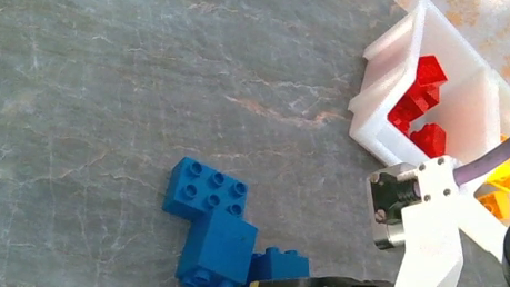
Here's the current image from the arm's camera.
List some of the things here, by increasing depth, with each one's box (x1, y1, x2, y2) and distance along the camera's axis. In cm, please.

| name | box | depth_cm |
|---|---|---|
| blue toy brick | [162, 157, 248, 221] | 26.6 |
| red toy brick | [388, 113, 410, 137] | 43.6 |
| red toy brick | [416, 56, 448, 88] | 43.8 |
| red toy brick | [401, 91, 430, 117] | 44.4 |
| red toy brick | [389, 90, 424, 122] | 44.8 |
| red toy brick | [424, 87, 440, 108] | 46.9 |

